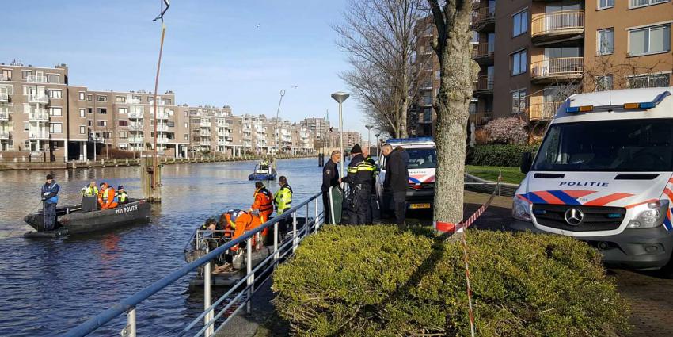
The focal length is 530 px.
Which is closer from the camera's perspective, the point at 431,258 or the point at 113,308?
the point at 113,308

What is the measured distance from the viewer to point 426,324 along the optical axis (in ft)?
13.9

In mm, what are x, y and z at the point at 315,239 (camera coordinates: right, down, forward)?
(-237, 794, 6004)

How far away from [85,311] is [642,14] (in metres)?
32.3

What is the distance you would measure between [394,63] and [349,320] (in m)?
28.0

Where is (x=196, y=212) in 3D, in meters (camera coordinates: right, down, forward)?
(-8.04, 2.51, 30.66)

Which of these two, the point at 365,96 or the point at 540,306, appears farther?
the point at 365,96

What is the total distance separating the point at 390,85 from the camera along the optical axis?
112 feet

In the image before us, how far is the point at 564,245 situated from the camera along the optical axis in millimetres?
5629

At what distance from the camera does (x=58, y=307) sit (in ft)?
41.2

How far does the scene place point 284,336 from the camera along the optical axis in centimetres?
560

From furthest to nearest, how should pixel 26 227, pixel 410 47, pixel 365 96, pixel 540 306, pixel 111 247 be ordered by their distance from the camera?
1. pixel 365 96
2. pixel 410 47
3. pixel 26 227
4. pixel 111 247
5. pixel 540 306

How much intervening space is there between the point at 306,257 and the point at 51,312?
9.77m

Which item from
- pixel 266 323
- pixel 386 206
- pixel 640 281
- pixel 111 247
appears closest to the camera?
pixel 266 323

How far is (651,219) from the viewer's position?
7.18 metres

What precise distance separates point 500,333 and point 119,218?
76.7 feet

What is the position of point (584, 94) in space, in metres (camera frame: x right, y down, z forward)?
(4.41, -1.31, 9.47)

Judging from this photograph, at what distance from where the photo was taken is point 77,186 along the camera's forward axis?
48562mm

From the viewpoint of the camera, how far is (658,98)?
8.52 metres

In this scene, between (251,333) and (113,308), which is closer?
(113,308)

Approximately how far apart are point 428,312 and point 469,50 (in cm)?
304

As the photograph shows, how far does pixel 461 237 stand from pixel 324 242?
4.83ft

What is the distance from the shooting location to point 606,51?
3272 centimetres
